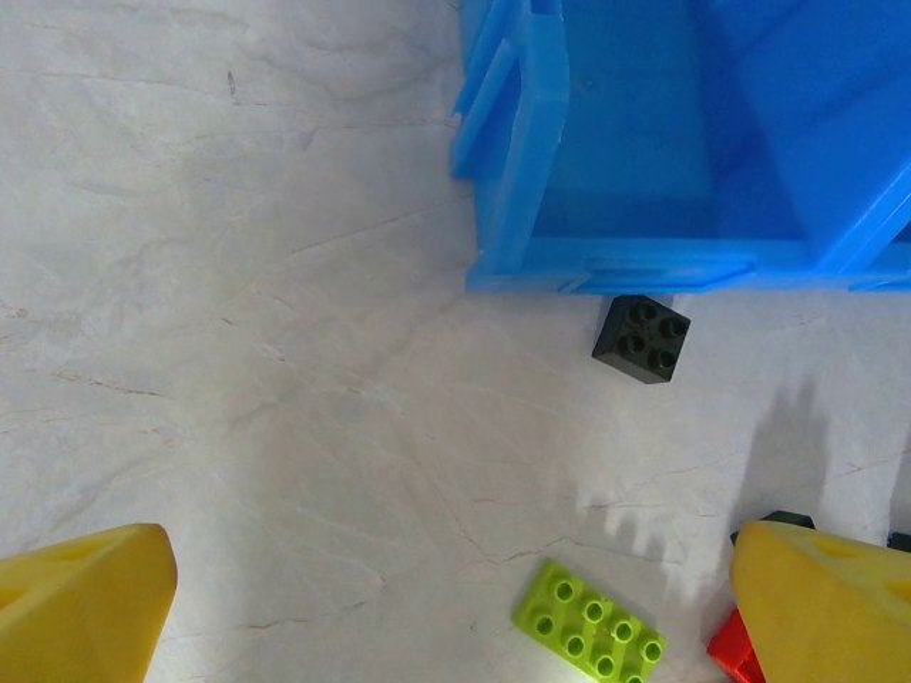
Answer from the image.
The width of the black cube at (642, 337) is 3.6 centimeters.
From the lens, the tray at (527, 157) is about 16.7 centimeters away.
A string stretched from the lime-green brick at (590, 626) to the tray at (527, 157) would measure 19.2 centimeters.
